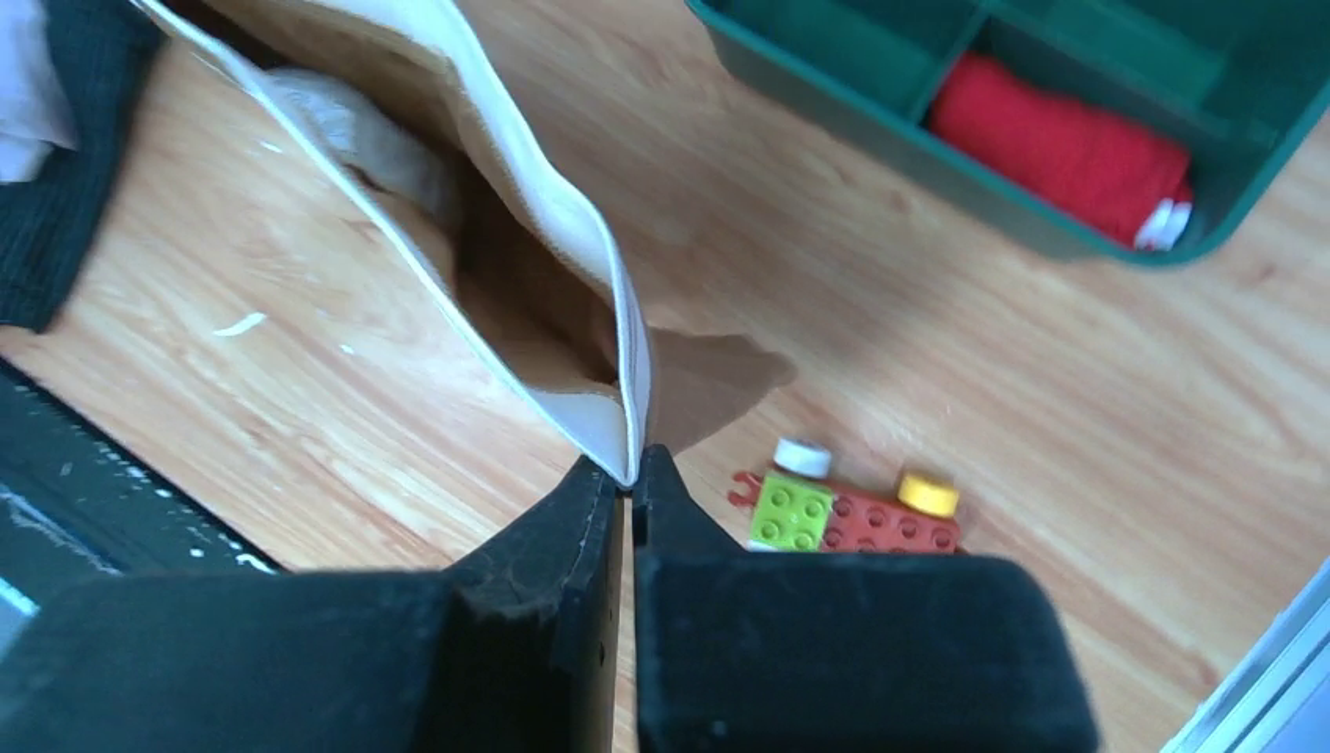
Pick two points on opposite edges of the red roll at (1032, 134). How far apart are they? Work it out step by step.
True span ~ 11.0 cm
Edge pixels: (941, 87), (1189, 216)
Apparent span = sqrt((1189 - 941)**2 + (216 - 87)**2) = 280 px
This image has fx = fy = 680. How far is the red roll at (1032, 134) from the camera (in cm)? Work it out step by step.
Depth = focal length * true span / apparent span = 680 * 11.0 / 280 = 26.7 cm
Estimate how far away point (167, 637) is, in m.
0.032
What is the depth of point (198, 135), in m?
0.399
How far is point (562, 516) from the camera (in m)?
0.099
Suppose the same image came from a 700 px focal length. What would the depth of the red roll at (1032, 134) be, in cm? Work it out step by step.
Depth = focal length * true span / apparent span = 700 * 11.0 / 280 = 27.5 cm
